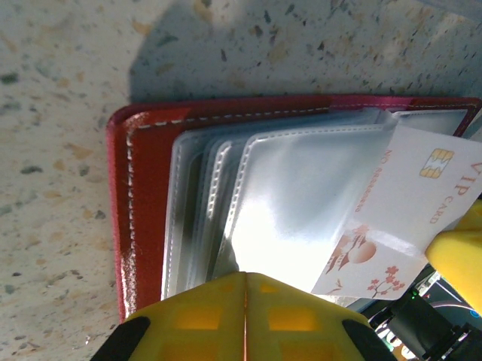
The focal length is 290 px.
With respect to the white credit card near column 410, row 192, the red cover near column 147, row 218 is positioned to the left in the frame.
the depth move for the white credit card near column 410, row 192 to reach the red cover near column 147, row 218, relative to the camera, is closer
